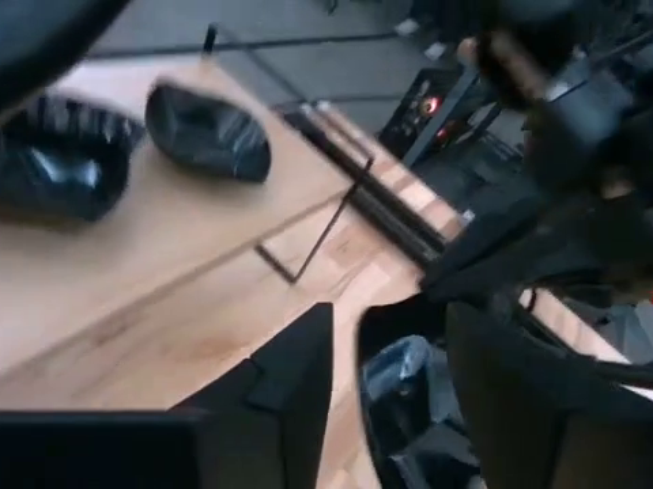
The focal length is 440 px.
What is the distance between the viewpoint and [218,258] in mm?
283

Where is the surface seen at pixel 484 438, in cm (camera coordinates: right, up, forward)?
(3.0, -3.7, 8.1)

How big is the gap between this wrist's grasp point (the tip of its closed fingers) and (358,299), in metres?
0.41

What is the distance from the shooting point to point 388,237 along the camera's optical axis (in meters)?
0.62

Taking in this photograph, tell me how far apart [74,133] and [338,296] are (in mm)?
323

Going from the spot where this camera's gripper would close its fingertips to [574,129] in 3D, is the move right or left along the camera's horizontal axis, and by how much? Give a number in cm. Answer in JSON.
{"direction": "right", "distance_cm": 6.7}

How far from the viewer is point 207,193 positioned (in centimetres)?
31.3

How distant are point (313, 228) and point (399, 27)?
4034 millimetres

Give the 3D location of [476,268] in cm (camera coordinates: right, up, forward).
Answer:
(6.0, -0.9, 17.2)

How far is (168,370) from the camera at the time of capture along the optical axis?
0.37 m

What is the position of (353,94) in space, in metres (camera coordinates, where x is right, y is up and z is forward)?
(0.172, 0.944, 2.769)

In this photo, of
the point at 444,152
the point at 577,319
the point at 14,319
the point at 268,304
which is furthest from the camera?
the point at 444,152

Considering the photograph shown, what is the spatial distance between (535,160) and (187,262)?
0.20m

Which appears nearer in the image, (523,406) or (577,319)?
(523,406)

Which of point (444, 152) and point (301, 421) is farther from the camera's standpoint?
point (444, 152)

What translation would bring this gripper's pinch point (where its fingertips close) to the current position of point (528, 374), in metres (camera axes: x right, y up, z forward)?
(0.015, 0.000, -0.042)

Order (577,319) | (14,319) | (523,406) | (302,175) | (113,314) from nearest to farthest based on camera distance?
(523,406) < (14,319) < (113,314) < (302,175) < (577,319)

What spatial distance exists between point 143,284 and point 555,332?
0.58 m

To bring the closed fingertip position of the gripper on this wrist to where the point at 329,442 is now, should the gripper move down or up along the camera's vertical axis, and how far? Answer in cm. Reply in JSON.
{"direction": "down", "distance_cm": 15.4}

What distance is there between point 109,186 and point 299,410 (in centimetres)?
20.1

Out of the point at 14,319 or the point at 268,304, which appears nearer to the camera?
the point at 14,319

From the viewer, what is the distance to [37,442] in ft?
0.12

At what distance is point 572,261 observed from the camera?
15.6 cm

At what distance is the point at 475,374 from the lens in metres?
0.09

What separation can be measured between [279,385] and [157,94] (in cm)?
30.3

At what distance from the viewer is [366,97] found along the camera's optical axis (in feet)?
9.24

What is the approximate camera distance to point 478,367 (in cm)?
8.3
